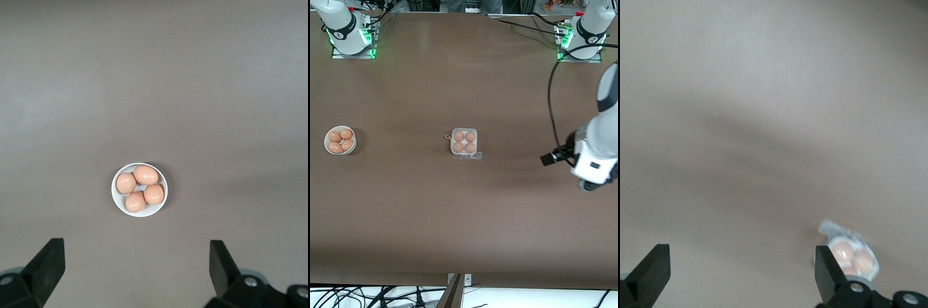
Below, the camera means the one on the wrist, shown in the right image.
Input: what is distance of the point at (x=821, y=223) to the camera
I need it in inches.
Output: 21.1 inches
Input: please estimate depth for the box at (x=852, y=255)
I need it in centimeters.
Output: 50.0 centimeters
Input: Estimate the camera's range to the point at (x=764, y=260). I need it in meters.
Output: 0.553 meters
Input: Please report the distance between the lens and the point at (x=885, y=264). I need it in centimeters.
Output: 58.0 centimeters
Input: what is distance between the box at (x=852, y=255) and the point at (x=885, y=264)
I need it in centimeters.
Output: 13.9 centimeters
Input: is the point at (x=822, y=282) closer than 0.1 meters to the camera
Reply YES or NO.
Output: NO
